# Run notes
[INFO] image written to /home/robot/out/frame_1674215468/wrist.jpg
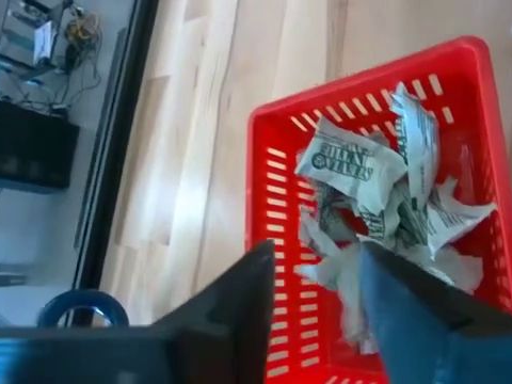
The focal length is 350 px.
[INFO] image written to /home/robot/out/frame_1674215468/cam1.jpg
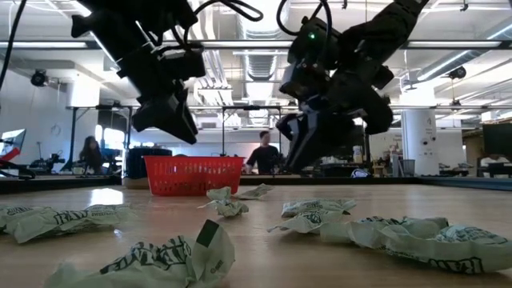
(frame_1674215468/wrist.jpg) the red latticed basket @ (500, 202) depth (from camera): 0.106 m
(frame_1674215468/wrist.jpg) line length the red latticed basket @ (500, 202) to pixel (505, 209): 0.003 m
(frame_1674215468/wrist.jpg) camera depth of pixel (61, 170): 2.413 m
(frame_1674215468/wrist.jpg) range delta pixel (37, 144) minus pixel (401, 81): 2.191 m
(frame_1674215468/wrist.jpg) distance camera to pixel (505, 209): 0.105 m
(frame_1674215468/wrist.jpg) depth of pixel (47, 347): 0.037 m
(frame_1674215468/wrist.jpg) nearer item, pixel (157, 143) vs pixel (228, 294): pixel (228, 294)
